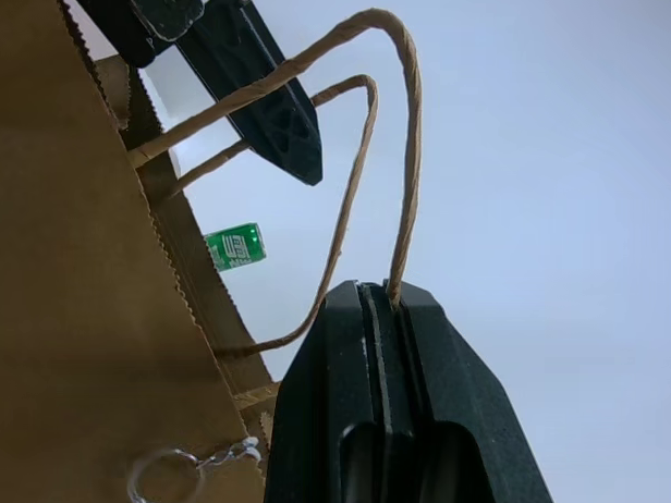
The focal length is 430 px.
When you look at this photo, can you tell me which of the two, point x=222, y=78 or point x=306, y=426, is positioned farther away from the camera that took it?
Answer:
point x=222, y=78
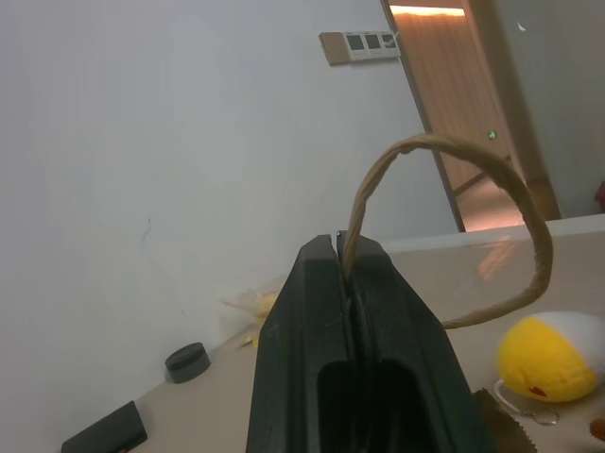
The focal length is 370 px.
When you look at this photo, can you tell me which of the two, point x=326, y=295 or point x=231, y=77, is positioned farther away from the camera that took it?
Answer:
point x=231, y=77
